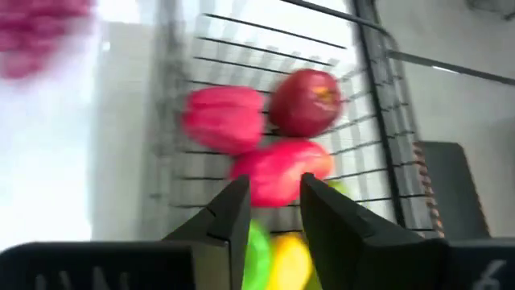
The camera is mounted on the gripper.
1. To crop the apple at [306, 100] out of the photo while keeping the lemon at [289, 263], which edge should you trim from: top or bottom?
top
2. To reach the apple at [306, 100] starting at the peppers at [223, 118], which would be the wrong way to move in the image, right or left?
left
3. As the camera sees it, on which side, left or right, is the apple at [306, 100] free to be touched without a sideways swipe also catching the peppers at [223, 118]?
right
